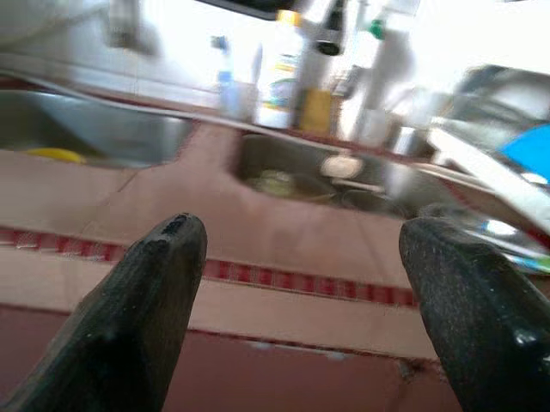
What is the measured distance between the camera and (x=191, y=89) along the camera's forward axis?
0.771 m

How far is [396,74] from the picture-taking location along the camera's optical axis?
0.762m

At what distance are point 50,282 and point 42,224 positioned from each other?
5.1cm

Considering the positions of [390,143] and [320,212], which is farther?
[390,143]

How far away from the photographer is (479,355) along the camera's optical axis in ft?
0.216

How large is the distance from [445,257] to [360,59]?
0.694 meters

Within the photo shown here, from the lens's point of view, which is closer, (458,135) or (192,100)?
(458,135)

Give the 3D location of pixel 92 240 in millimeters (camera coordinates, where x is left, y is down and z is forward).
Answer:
(153, 34, 290)

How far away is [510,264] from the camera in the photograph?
0.227ft

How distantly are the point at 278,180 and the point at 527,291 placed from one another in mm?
495

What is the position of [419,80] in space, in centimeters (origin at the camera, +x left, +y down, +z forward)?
(-32.7, -26.9, 76.9)

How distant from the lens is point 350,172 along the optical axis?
75.6cm

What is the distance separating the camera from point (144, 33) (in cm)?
71.9

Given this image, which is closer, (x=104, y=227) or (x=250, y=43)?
(x=104, y=227)

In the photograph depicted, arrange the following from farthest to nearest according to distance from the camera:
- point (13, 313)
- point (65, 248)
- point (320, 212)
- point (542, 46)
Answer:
point (542, 46) → point (320, 212) → point (13, 313) → point (65, 248)

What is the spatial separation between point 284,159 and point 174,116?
24.3 centimetres

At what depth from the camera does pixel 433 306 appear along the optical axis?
8.4cm

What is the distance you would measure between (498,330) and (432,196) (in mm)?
683

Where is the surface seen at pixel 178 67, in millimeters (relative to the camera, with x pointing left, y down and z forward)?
(209, -290, 750)

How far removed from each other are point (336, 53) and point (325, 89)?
0.208 metres

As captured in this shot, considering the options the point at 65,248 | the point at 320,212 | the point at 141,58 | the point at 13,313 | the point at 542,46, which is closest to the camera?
the point at 65,248

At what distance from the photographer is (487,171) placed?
55.3 cm

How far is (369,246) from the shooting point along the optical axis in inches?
14.44
